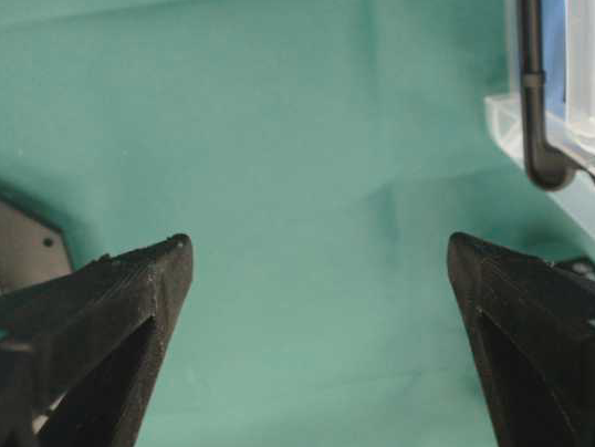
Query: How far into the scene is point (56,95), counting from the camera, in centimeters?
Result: Approximately 35.9 centimeters
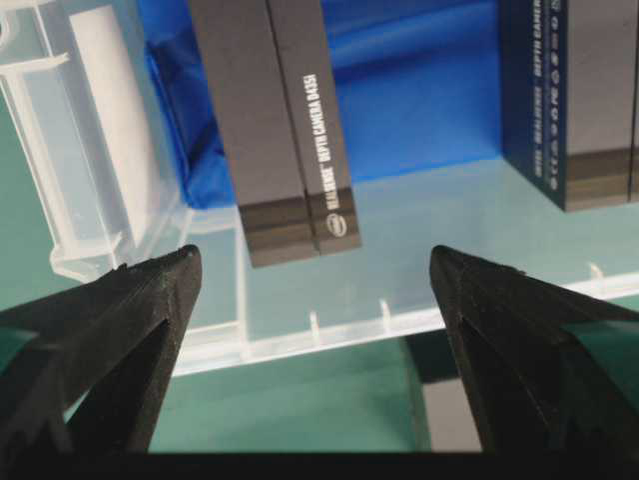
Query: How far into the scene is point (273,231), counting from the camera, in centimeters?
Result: Approximately 29.9 centimeters
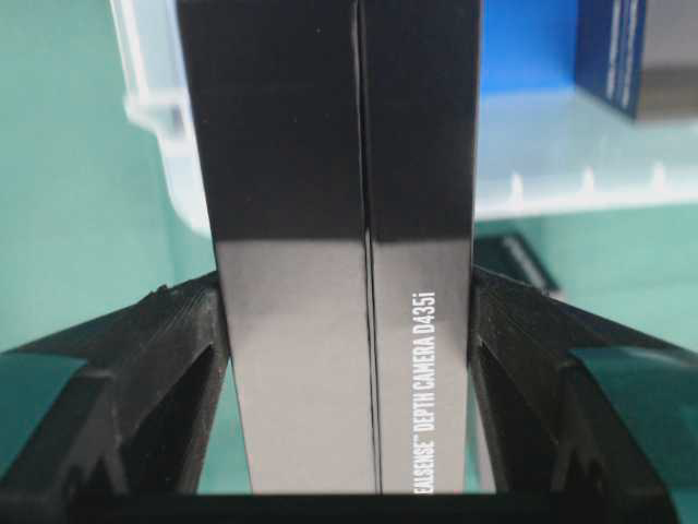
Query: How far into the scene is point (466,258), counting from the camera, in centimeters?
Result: Approximately 14.5 centimeters
